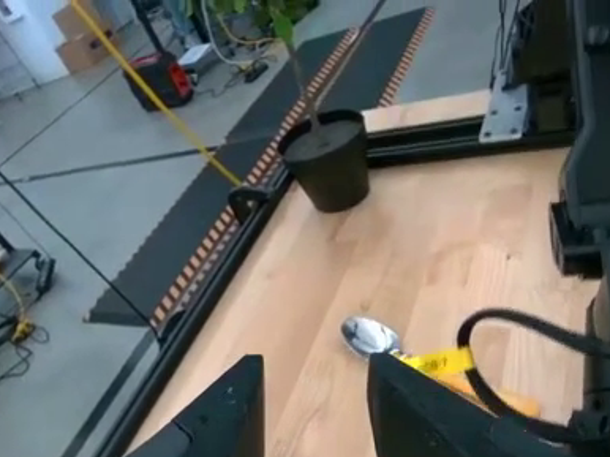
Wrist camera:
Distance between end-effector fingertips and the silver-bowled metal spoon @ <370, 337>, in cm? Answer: Estimated at 38.3 cm.
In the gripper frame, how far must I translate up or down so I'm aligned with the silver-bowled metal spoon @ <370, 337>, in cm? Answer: Go 15.2 cm down.
